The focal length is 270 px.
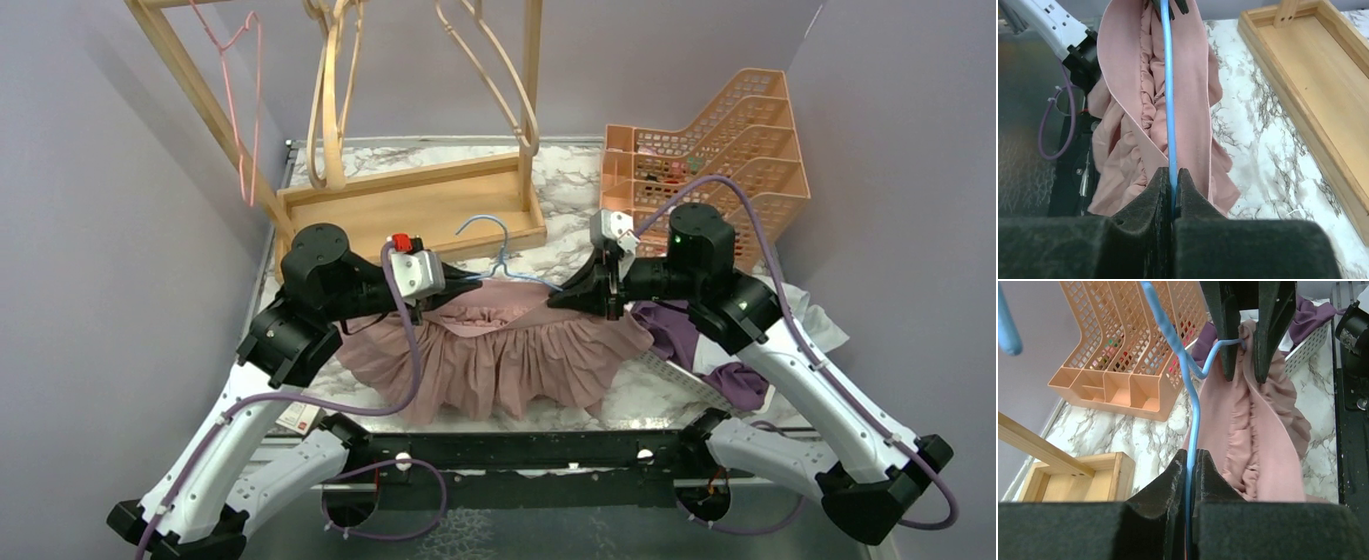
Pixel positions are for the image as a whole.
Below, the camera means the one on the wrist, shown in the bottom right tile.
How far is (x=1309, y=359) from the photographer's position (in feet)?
1.918

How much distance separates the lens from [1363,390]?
0.491 meters

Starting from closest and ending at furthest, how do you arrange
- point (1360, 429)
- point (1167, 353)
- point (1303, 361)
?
point (1360, 429)
point (1303, 361)
point (1167, 353)

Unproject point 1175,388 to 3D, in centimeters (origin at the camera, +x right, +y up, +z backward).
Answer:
(-1.8, 7.7, -64.5)

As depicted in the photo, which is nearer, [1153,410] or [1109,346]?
[1153,410]

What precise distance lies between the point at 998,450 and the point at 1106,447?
0.262 meters

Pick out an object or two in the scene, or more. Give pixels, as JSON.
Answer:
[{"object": "skirt", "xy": [1264, 444]}]

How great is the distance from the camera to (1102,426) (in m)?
0.696

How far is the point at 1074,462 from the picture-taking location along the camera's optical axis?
56.0 centimetres

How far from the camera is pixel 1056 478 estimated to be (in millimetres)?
644

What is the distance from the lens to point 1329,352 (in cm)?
57.7

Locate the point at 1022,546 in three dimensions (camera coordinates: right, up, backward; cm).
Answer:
(-1.8, -1.4, -3.2)

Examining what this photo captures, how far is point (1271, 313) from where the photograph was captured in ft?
0.640

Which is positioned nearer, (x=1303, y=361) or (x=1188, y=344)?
(x=1303, y=361)

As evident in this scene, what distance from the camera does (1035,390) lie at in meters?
0.756

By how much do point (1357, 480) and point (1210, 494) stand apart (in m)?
0.445

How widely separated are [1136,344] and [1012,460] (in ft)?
1.420

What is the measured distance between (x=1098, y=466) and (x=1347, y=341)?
0.551 metres
